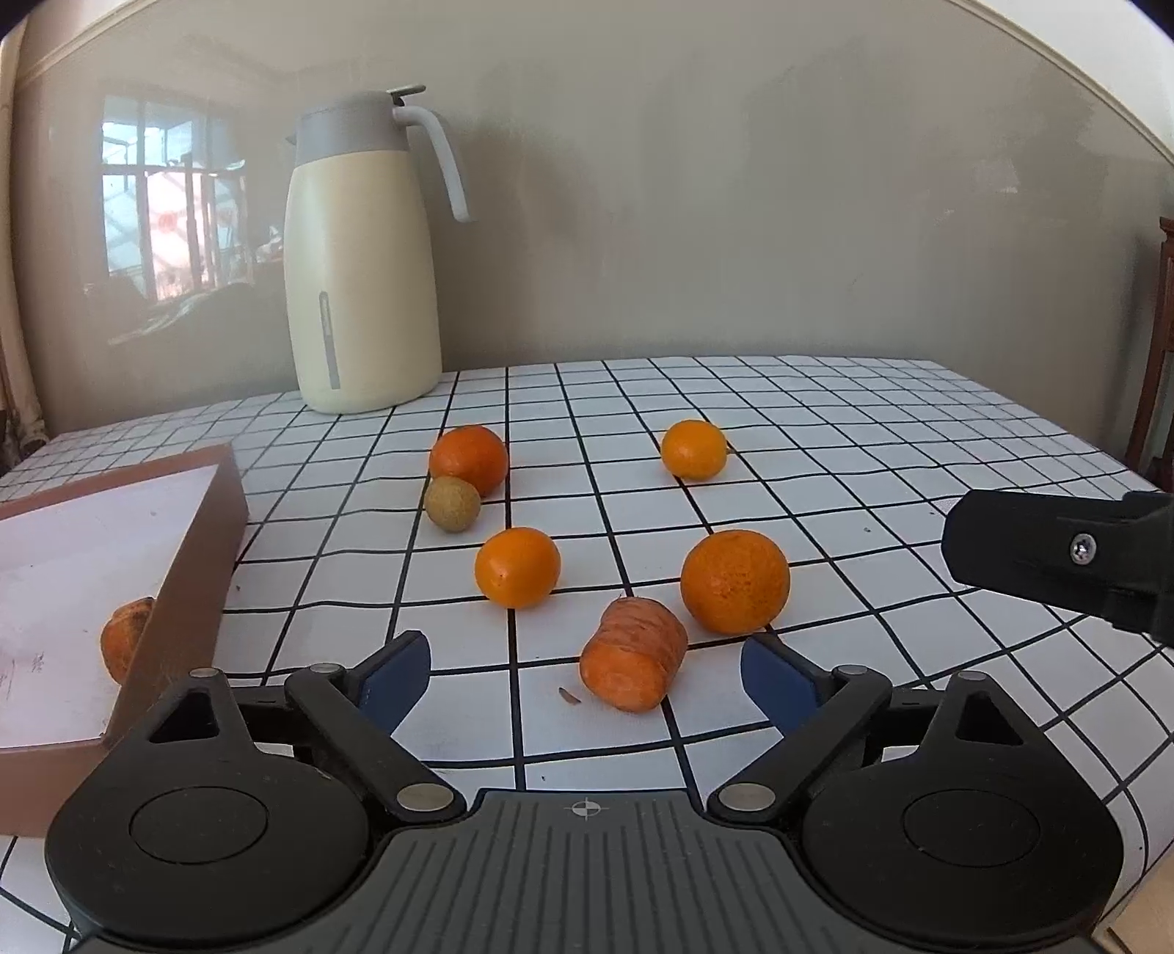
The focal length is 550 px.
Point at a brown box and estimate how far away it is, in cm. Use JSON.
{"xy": [213, 534], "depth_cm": 20.6}
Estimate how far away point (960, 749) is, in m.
0.061
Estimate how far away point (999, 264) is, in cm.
54.3
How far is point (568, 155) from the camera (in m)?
0.460
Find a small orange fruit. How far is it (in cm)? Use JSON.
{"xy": [735, 577], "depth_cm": 17.9}
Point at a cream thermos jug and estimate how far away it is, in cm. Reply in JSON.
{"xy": [360, 286], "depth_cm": 37.4}
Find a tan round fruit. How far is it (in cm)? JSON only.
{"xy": [450, 501], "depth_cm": 24.7}
